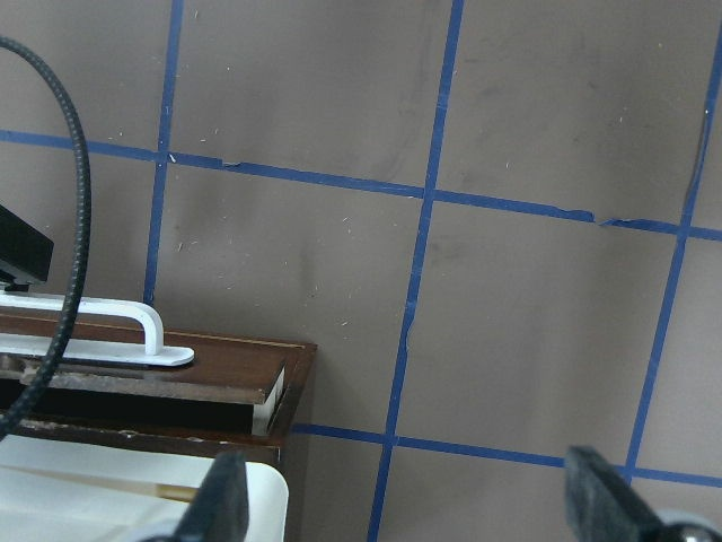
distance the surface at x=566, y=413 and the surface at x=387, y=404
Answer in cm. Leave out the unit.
17.3
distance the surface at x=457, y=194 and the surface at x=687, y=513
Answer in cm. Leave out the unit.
39.1
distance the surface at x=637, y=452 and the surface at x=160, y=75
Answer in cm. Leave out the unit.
57.0
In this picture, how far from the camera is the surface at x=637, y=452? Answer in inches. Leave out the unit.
20.1
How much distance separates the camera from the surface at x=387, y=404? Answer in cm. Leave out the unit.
50.3
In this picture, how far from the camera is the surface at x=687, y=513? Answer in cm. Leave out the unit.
51.6
